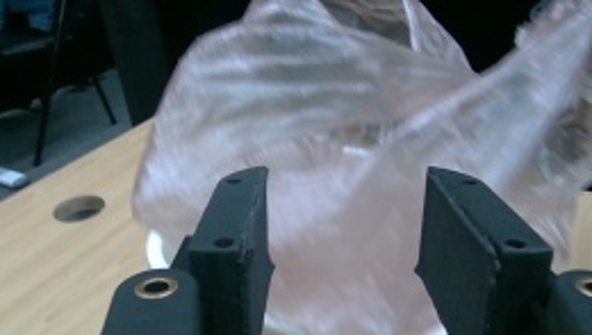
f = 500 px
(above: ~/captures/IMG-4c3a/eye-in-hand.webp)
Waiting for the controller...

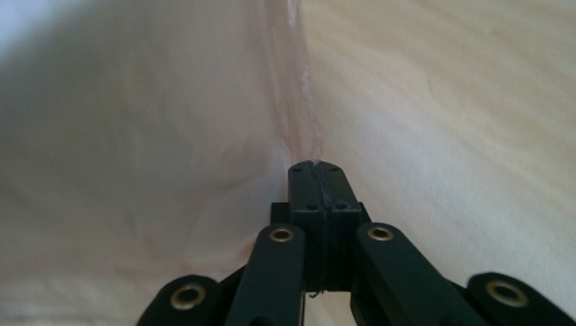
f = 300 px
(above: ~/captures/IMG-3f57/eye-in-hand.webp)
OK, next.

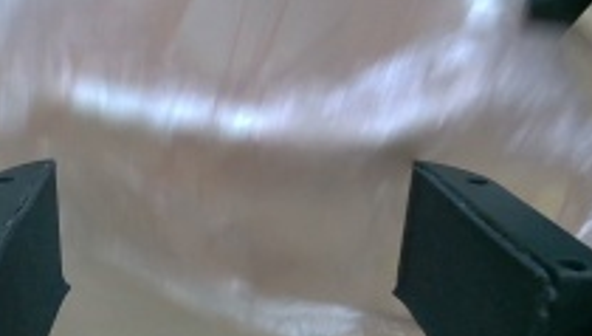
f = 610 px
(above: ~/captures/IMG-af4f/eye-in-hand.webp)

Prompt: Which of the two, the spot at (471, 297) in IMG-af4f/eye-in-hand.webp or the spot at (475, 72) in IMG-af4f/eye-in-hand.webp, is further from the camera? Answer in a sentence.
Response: The spot at (475, 72) in IMG-af4f/eye-in-hand.webp, it's more distant.

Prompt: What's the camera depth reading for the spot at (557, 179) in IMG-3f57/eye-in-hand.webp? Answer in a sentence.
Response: The spot at (557, 179) in IMG-3f57/eye-in-hand.webp sits about 0.15 m away.

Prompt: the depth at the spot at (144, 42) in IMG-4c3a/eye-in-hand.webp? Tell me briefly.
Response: About 1.51 m from the camera.

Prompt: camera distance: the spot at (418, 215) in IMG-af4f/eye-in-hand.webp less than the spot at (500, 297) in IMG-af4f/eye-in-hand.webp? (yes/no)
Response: No

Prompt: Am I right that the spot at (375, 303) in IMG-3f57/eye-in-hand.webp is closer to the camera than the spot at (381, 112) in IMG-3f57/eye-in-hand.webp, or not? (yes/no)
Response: Yes

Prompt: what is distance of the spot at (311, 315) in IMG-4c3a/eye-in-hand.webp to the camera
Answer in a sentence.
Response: The depth is 0.14 m.

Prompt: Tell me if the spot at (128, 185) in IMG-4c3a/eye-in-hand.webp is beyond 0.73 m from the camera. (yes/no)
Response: No

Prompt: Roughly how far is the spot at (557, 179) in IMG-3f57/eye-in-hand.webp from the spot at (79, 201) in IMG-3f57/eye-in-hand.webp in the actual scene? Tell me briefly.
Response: Looks like 0.30 m.

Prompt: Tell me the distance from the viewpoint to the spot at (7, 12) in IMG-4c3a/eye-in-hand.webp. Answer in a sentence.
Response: It's roughly 2.03 m from the lens.

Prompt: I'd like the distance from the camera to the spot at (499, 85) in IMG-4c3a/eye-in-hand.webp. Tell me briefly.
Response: Maybe 0.17 m.

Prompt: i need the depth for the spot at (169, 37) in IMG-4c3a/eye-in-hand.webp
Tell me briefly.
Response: Estimated at 1.52 m.

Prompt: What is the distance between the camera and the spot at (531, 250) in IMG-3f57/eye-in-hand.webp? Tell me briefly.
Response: 0.14 m from the camera.

